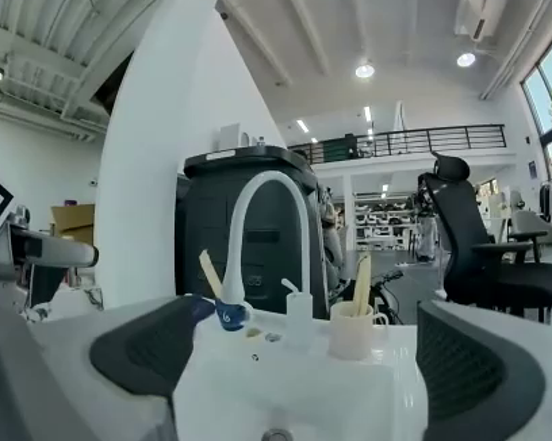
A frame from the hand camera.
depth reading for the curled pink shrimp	not in this picture
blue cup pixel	x=230, y=317
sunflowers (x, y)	no sunflowers visible
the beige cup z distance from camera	0.330 m
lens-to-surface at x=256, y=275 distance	0.710 m
